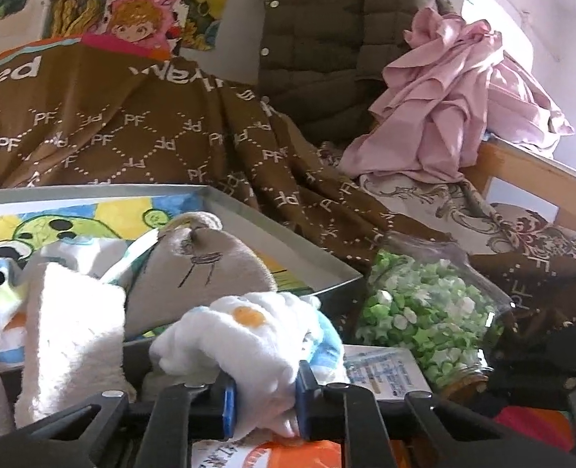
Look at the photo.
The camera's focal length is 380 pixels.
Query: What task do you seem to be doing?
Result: Apparently picking up or tidying crumpled items.
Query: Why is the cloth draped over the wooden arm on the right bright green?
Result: It isn't green; it's pink.
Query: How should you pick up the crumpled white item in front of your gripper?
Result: Pinch a fold gently and lift slowly.
Query: Checking: how far is the surface at x=206, y=324 from my camera right now? Roughly is fine. Write numbers in words.
Result: five inches
Query: Which one is more distant from the lens: the surface at x=555, y=140 or the surface at x=493, y=274?
Result: the surface at x=555, y=140
Query: the depth at the surface at x=63, y=11? Roughly is fine. Write numbers in words.
Result: thirty-one inches
Query: Report the depth value at the bunched cloth at x=257, y=335. Roughly is fine. Write numbers in words.
Result: five inches
